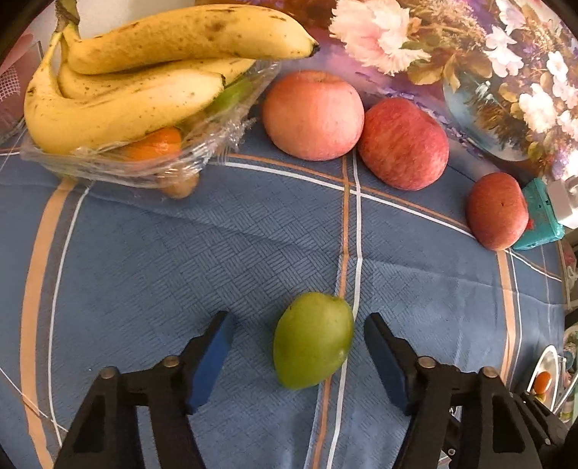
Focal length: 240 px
What distance is pixel (480, 155) from the camera at?
A) 9.7 centimeters
B) 13.8 centimeters
C) 6.8 centimeters
D) 19.5 centimeters
D
From pixel (283, 448), how far is the green fruit near (312, 340)?
A) 3.9 centimeters
B) 8.0 centimeters
C) 1.9 centimeters
D) 16.5 centimeters
B
Estimate depth: pixel (118, 199).
A) 12.8 centimeters
B) 1.4 centimeters
C) 2.9 centimeters
D) 6.1 centimeters
A
Could you estimate how far the green fruit near (312, 340) is from the camera?
A) 5.4 centimeters
B) 3.2 centimeters
C) 9.3 centimeters
D) 1.8 centimeters
C
In this picture, how far from the camera is pixel (283, 448)?
A) 4.6 centimeters
B) 39.9 centimeters
C) 9.4 centimeters
D) 19.4 centimeters
C
Give me the range from the camera to pixel (145, 200).
A) 13.1 centimeters
B) 27.5 centimeters
A
how far pixel (145, 200) from pixel (461, 314)
A) 11.4 centimeters
B) 16.9 centimeters
C) 25.2 centimeters
C
